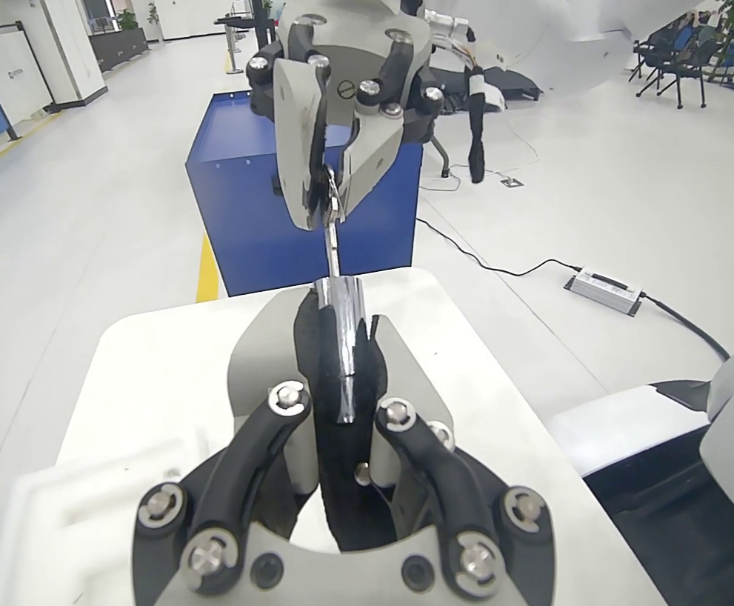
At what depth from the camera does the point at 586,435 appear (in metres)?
0.710

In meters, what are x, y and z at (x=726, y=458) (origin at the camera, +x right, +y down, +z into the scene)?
(0.367, 0.156, 0.344)

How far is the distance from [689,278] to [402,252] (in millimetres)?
1755

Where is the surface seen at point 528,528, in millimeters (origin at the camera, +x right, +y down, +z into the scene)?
(31, 43, 65)

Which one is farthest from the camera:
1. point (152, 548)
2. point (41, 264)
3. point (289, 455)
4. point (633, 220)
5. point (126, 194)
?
point (126, 194)

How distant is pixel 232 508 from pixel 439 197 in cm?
247.4

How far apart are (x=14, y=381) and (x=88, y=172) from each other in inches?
89.54

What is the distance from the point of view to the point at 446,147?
309.3cm

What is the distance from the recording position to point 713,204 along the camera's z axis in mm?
2293

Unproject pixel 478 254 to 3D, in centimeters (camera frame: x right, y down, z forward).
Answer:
(57.2, -24.9, 187.5)

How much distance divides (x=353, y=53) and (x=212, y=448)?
1.398 feet

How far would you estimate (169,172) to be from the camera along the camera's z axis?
105.72 inches

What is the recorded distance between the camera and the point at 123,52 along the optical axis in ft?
18.528

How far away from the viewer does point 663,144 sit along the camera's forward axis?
3036 millimetres

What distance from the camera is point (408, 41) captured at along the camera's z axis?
0.538ft

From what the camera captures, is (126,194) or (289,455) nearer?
(289,455)

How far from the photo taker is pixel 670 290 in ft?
5.433

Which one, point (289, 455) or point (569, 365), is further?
point (569, 365)

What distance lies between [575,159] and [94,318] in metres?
3.341

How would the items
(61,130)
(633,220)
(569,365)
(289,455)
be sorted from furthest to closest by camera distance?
(61,130)
(633,220)
(569,365)
(289,455)

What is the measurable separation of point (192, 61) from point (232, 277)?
6976 millimetres

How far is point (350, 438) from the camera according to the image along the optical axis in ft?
0.351

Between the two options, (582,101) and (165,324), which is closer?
(165,324)
